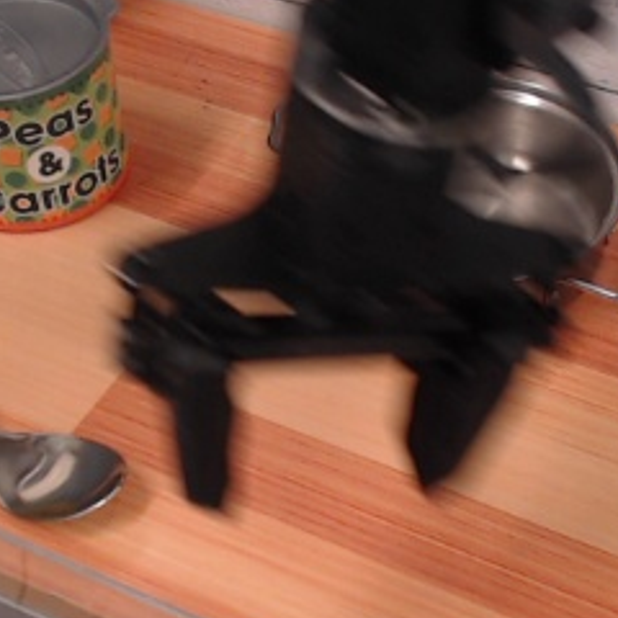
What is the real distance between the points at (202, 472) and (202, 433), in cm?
1.3
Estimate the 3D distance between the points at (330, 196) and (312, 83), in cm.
2.4
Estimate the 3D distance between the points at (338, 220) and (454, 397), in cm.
6.6
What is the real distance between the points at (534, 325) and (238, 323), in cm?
6.6
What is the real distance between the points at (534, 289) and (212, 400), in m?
0.078
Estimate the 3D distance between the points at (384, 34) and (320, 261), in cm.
5.2
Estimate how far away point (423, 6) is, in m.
0.282
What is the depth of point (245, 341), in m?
0.338
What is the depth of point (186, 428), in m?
0.339
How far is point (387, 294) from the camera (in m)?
0.327
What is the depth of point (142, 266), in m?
0.319
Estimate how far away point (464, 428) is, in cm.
36.1
